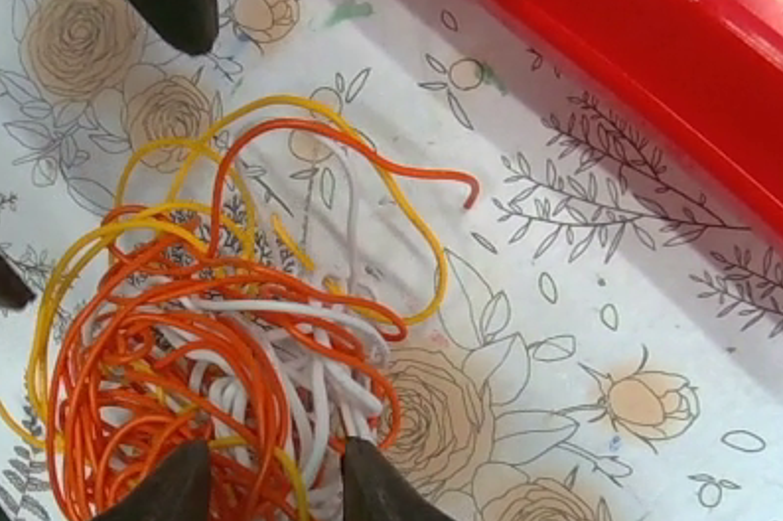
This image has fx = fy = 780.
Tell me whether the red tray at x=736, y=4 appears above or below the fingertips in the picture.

above

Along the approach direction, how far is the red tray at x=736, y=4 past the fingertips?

about 5.4 cm

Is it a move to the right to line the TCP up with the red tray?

yep

